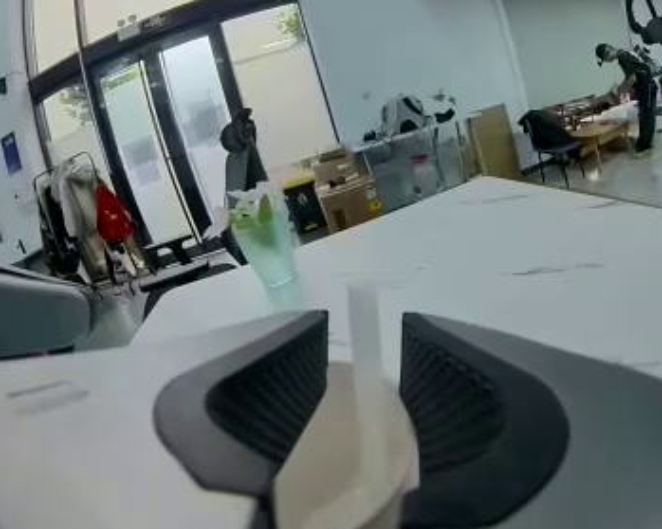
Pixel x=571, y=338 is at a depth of 0.18 m.
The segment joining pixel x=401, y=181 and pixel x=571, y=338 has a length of 2.40 m.
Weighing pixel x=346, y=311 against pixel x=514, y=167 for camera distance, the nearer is pixel x=346, y=311.
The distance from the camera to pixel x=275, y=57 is 2.41 m.
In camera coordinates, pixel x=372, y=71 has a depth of 2.31 m.
